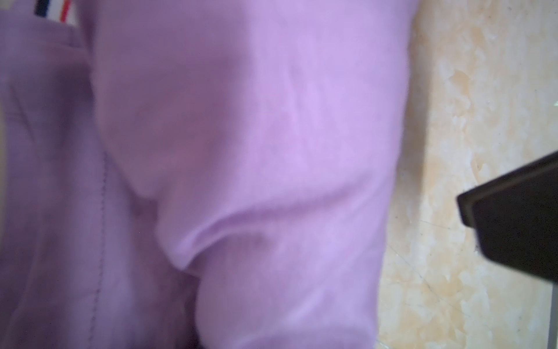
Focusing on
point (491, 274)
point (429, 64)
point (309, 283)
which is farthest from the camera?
point (491, 274)

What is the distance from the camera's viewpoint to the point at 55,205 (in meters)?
0.070

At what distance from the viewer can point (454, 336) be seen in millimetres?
145

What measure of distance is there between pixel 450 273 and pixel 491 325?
0.072 m

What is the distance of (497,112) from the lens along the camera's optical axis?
0.149m

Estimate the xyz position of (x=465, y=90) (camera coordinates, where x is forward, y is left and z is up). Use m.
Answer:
(0.137, -0.129, 0.054)

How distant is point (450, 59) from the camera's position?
131 mm

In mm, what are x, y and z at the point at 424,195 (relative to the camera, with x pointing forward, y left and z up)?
(129, -95, -14)

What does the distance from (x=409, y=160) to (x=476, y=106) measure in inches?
2.87

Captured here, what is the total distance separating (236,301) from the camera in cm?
6.4

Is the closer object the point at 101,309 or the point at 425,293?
the point at 101,309

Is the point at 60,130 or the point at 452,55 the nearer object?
the point at 60,130

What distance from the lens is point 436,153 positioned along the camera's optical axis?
0.131 m

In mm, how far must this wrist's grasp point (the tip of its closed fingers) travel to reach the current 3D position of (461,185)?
143

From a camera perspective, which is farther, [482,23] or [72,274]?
[482,23]

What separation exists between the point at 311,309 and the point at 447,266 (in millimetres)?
129

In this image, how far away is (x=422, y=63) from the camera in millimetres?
123

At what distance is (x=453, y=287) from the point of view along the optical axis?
0.468 feet

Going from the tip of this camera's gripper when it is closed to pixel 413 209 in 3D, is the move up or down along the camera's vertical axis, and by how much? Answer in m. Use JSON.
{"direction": "up", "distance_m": 0.028}

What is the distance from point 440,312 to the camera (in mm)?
140

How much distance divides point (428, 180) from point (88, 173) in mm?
180

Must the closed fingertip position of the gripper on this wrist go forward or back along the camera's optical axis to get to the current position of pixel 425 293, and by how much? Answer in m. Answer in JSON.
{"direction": "forward", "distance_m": 0.039}

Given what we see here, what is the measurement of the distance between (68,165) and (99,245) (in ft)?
0.098

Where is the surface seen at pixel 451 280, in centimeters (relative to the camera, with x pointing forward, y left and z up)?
(14.2, -12.3, -7.3)

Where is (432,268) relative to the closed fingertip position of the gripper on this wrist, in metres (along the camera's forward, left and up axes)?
(0.040, -0.104, -0.011)

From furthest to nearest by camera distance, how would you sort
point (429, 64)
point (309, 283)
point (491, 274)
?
point (491, 274)
point (429, 64)
point (309, 283)

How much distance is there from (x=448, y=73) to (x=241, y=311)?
0.177 metres
